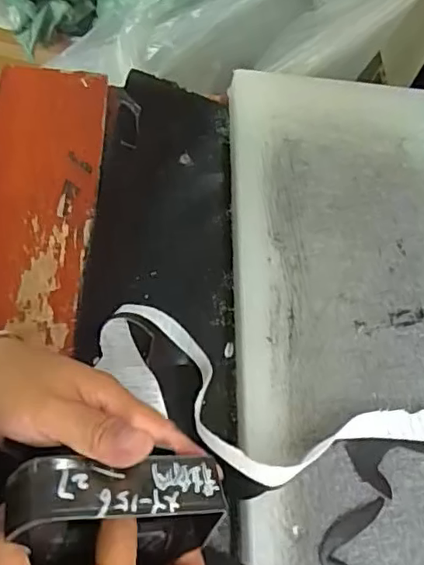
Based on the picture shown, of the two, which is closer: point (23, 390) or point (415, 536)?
point (23, 390)

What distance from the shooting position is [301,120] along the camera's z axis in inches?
22.79

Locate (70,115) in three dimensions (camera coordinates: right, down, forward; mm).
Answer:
(-142, -168, 555)

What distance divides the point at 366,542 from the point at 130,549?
7.65 inches

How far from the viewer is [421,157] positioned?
0.589 metres

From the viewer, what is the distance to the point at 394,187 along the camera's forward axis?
0.568m

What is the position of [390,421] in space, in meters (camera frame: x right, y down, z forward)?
(0.138, 0.107, 0.454)

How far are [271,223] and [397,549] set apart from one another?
10.90 inches

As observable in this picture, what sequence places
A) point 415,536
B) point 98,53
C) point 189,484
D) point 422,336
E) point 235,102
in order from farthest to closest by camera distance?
point 98,53
point 235,102
point 422,336
point 415,536
point 189,484

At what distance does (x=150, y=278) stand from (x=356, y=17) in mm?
353

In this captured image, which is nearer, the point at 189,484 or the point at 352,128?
the point at 189,484

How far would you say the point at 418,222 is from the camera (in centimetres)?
55.2

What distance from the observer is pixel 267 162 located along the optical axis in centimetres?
55.8

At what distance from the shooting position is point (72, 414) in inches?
11.78

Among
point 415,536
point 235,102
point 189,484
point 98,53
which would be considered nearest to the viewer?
point 189,484

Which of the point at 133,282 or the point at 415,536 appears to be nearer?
the point at 415,536

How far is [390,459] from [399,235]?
20.8cm

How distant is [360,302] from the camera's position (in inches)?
19.91

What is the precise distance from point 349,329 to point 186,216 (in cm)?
18.6

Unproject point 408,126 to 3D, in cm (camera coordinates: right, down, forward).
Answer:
(20.9, -16.7, 60.1)

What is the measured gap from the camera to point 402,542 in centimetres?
42.6

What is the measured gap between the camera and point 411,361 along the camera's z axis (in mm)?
490

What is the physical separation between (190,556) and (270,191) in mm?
329
